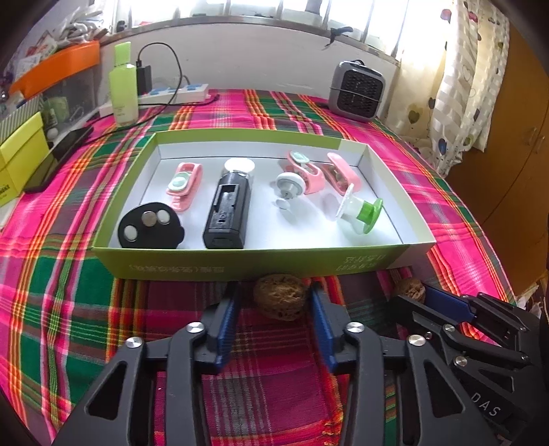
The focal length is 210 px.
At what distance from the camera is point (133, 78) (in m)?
0.217

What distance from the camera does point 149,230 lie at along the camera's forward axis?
120 millimetres

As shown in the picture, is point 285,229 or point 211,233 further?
point 285,229

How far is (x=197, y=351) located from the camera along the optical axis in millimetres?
69

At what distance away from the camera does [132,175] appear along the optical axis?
0.139 m

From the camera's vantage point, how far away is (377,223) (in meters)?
0.185

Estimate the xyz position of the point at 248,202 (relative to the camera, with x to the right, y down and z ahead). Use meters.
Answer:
(-0.020, -0.025, 0.166)

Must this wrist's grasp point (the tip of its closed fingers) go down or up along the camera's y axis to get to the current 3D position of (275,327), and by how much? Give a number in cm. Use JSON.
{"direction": "down", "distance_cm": 2.1}

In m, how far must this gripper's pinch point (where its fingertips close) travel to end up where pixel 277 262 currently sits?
0.024

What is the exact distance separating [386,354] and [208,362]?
67mm

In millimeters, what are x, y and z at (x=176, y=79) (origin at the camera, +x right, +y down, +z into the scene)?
(-269, -426, 423)

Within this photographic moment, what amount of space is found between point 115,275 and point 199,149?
5.88 inches

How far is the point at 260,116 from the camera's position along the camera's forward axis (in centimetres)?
31.0

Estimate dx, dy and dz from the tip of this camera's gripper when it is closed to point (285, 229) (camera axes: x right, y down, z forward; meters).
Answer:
(0.009, -0.038, 0.033)

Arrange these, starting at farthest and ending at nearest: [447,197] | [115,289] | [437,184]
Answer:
[437,184], [447,197], [115,289]

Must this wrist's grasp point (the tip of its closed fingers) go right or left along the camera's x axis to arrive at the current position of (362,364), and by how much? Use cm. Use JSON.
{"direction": "right", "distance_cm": 3.0}

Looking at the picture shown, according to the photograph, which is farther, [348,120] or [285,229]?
[348,120]

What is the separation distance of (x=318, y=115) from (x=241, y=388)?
0.440 metres

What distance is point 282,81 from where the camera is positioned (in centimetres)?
50.2

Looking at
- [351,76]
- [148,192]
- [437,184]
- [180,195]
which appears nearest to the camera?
[180,195]

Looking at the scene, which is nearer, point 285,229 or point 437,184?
point 285,229

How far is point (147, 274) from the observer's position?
0.368 feet

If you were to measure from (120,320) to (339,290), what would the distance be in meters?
0.148

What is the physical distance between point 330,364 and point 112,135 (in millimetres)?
391

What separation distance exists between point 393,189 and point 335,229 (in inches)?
3.14

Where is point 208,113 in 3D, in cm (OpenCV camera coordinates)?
(-10.9, -19.7, 29.6)

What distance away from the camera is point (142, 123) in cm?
26.7
